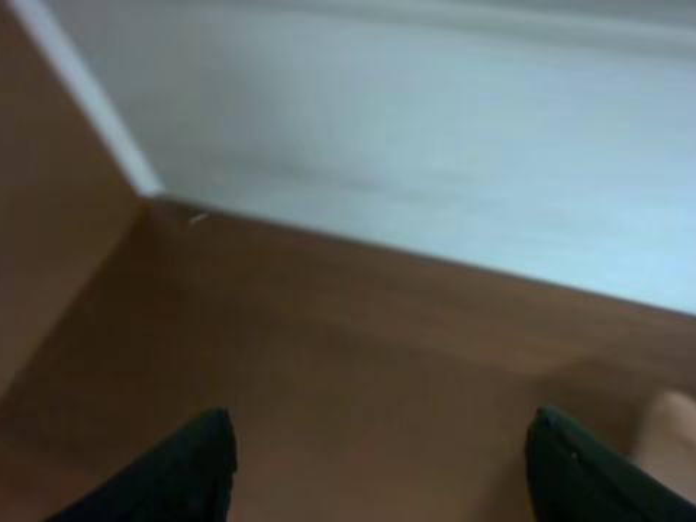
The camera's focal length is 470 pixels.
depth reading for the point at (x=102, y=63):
63 cm
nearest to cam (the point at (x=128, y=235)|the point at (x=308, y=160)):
the point at (x=308, y=160)
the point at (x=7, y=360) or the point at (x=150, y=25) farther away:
the point at (x=7, y=360)
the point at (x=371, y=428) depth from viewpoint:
58 cm
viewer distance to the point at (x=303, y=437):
58 cm
